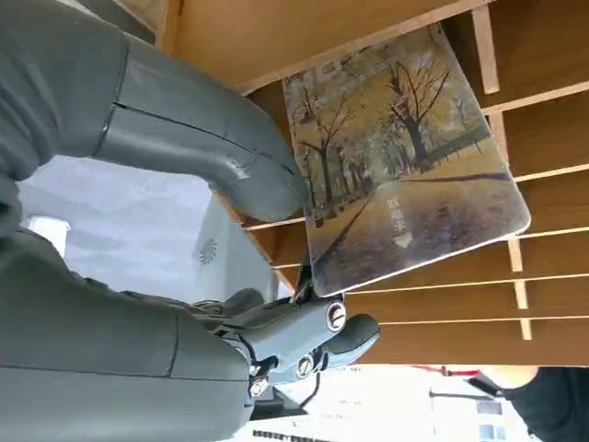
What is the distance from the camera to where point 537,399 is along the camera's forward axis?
0.675 m

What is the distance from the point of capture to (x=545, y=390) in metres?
0.670

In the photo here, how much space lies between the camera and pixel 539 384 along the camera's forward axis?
2.202 feet

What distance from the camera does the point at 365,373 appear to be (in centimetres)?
494.3

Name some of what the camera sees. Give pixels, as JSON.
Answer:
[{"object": "card", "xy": [406, 175]}]
